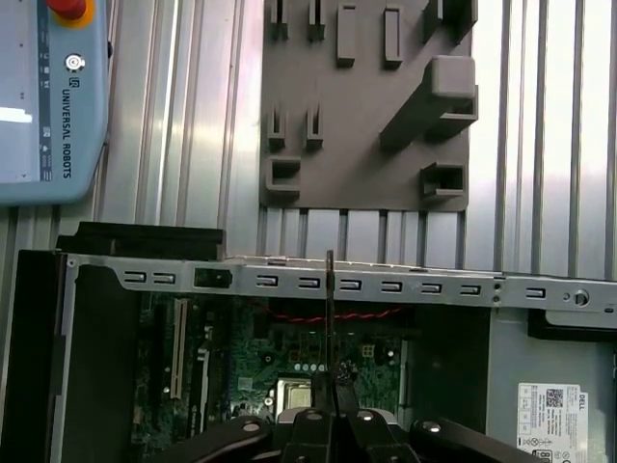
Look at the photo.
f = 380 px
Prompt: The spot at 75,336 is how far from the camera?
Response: 204 mm

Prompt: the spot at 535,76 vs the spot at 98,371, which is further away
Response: the spot at 535,76

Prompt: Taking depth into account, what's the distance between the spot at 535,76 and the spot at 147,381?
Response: 485 mm

